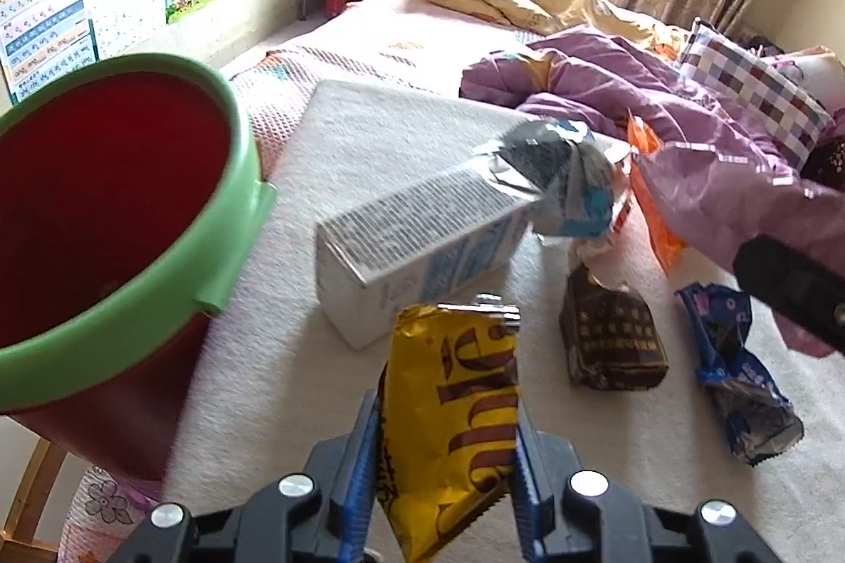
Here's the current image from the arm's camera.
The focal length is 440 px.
[request] Sweeping your gaze from the left side of the picture, which of the yellow snack wrapper located at <449, 393> or the blue cookie wrapper located at <762, 425> would you notice later?
[reply] the blue cookie wrapper
[request] If the yellow snack wrapper located at <449, 393> were picked up and set down right beside the blue cookie wrapper located at <762, 425>, would it have moved mostly toward the camera or away from the camera?
[reply] away from the camera
[request] If a divider were set up midway between the yellow snack wrapper located at <449, 393> and the blue cookie wrapper located at <762, 425>, which compartment would the yellow snack wrapper located at <449, 393> end up in, from the camera's view: left or right?
[reply] left
